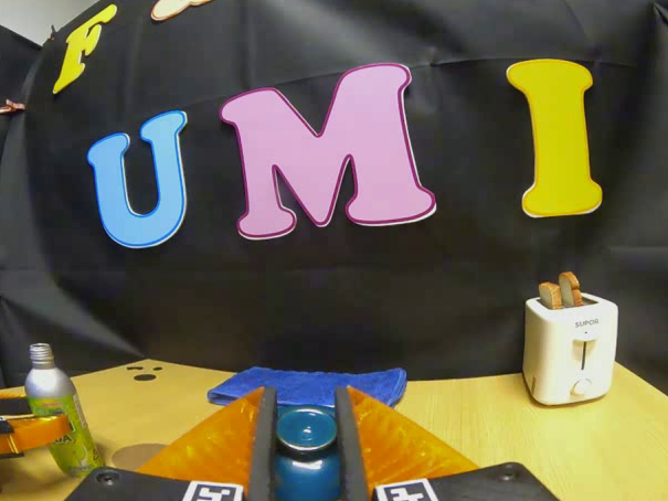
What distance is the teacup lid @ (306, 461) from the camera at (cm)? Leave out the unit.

9.4

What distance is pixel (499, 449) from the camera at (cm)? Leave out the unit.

33.8

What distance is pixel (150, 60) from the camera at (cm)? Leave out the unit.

78.2

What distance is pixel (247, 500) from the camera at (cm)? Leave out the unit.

6.4

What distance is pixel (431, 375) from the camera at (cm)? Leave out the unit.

63.6

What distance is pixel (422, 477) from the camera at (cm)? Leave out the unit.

7.2

